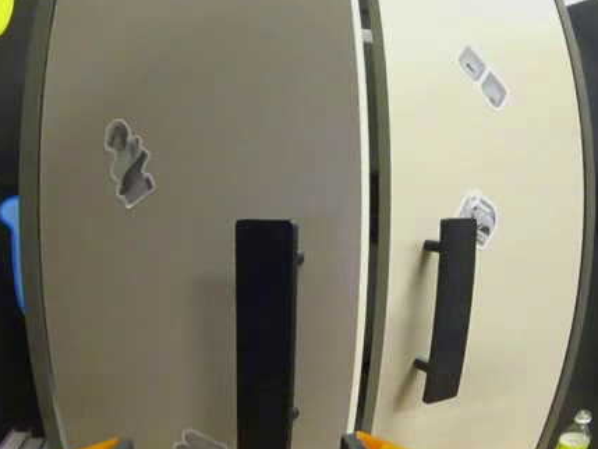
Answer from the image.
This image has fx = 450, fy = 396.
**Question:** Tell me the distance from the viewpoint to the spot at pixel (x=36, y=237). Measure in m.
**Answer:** 0.323 m

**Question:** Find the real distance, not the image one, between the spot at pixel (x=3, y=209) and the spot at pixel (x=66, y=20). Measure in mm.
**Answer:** 598 mm

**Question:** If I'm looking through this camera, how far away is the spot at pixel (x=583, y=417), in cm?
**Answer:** 57.6 cm

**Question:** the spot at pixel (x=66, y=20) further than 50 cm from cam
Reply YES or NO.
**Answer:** NO

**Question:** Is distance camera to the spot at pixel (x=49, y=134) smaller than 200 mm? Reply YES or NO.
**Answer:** NO

